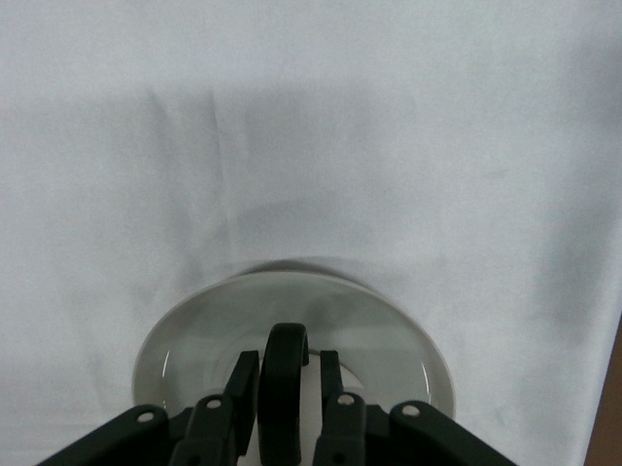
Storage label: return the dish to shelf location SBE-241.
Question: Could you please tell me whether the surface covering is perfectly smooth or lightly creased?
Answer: Lightly creased

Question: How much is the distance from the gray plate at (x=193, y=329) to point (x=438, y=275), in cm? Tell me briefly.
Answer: 13.7 centimeters

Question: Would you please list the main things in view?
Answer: Black gripper, curved black piece, round pale dish, white cloth

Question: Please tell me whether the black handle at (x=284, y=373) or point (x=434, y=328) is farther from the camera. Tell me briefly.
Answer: Point (x=434, y=328), it's more distant.

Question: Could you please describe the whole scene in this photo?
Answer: A black gripper reaches in from the bottom of the view, with a curved black piece between its jaws. Beneath it is a round, pale, shiny dish on a white cloth. A small patch of brown shows at the lower right edge.

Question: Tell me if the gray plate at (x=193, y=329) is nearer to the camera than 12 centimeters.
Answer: no

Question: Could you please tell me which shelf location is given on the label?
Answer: The shelf location given is SBE-241.

